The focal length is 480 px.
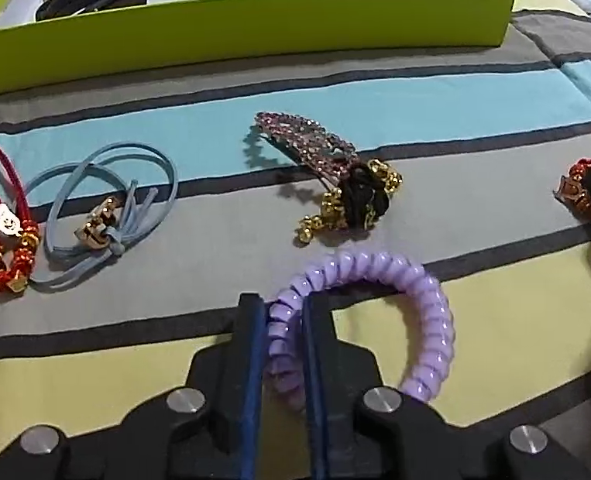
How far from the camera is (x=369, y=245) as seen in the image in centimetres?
14.9

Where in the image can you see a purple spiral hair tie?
[365, 318]

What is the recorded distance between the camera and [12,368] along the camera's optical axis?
0.116m

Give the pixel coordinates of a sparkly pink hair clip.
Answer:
(304,144)

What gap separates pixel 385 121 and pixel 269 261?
0.082 m

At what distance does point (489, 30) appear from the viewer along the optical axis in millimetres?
222

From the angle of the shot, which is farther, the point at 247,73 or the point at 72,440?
the point at 247,73

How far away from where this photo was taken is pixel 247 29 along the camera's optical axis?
19.6cm

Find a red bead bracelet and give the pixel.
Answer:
(1,221)

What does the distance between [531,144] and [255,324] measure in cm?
14.5

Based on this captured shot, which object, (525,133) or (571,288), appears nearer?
(571,288)

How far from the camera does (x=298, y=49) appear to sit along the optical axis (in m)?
0.210

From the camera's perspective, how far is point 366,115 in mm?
188

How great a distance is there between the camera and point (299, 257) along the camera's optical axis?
5.72 inches

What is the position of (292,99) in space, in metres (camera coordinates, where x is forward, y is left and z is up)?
(0.191, 0.001, 0.058)

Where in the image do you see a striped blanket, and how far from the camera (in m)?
[365,117], 0.187 m

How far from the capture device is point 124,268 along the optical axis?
13.9 centimetres

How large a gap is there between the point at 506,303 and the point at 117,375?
0.376ft

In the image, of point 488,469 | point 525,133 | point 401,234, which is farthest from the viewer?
point 525,133

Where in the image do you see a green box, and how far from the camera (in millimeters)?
(242,32), 196 millimeters

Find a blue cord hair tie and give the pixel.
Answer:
[110,217]

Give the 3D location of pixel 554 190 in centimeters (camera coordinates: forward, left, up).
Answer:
(16.8, -10.2, 1.7)

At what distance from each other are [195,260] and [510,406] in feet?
0.332
